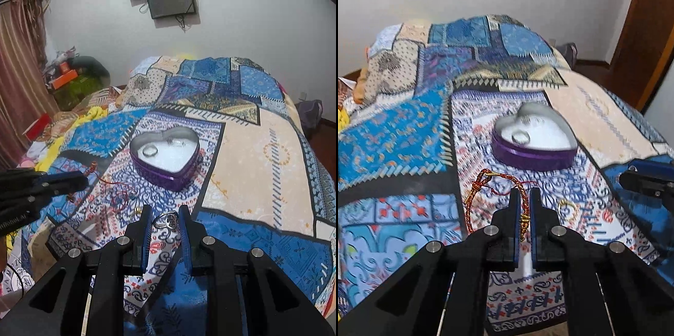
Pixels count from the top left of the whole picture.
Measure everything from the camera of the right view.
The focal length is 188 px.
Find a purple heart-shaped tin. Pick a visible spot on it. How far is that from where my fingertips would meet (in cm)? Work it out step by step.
Where the fingertips would meet: pixel (525, 195), depth ≈ 13.1 cm
Purple heart-shaped tin: pixel (535, 160), depth ≈ 20.2 cm
Forward = object depth - fingertip depth = 20.2 - 13.1 = 7.1 cm
Right of the fingertips ≈ 1.0 cm
Down from the fingertips ≈ -2.0 cm
Total distance = √(forward² + right² + down²) = √(7.1² + 1.0² + (-2.0)²) = 7.4 cm
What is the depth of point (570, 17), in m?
1.467
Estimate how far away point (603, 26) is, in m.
1.639
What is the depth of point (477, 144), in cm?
23.7
